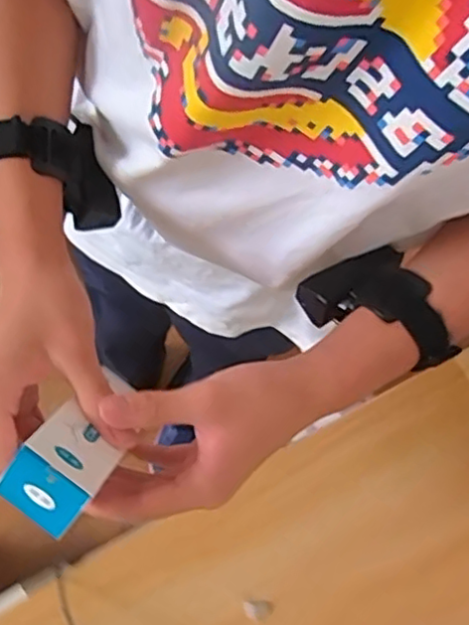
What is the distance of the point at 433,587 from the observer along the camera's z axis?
0.597 m

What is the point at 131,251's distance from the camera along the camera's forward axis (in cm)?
57.4

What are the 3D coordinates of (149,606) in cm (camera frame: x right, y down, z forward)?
(-7.7, 27.0, 54.5)

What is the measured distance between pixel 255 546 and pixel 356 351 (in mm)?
279

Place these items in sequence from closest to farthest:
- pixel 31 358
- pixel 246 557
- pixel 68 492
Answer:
pixel 68 492 < pixel 31 358 < pixel 246 557

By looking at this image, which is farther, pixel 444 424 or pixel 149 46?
pixel 444 424

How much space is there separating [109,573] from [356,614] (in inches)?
9.25

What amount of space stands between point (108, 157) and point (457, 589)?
49.7cm

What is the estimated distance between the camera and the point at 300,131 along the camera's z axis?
34.3cm

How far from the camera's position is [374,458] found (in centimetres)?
61.8

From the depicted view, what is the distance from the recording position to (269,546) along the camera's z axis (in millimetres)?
588

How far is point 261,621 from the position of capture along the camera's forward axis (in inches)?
22.23

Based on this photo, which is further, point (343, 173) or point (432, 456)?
point (432, 456)

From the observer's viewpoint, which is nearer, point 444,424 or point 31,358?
point 31,358

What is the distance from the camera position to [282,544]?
0.591 m

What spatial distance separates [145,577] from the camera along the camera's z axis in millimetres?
560

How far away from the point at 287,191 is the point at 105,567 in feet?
1.281

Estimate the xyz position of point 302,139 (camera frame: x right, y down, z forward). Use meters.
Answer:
(0.033, -0.087, 0.346)

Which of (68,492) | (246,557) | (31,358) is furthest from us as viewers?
(246,557)

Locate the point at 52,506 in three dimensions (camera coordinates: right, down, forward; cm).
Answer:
(-9.8, 10.4, 31.9)

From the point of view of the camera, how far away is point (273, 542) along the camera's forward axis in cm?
59.0

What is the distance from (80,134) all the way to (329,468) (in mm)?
378

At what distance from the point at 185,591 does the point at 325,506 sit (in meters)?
0.157
